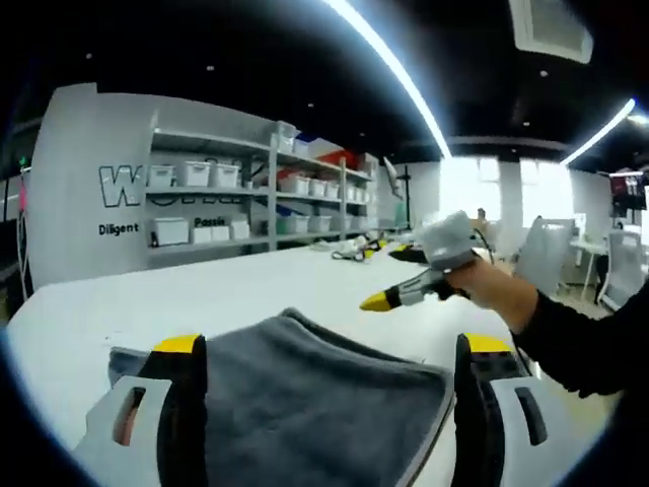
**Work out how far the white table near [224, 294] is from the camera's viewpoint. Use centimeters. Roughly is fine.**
53 centimeters

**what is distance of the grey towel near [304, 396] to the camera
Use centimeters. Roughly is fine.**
20 centimeters

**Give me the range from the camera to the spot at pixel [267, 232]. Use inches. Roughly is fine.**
124 inches

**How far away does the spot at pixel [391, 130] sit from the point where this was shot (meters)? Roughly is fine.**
3.88 meters

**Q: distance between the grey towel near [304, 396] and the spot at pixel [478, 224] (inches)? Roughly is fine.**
157 inches

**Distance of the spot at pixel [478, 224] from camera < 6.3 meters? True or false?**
True

